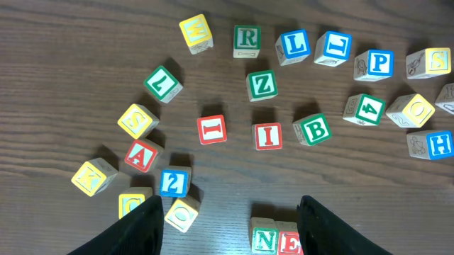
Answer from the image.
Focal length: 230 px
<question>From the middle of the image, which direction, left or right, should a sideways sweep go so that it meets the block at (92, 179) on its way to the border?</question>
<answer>left</answer>
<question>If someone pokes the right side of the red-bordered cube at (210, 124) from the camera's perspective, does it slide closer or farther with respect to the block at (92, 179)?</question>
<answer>closer</answer>
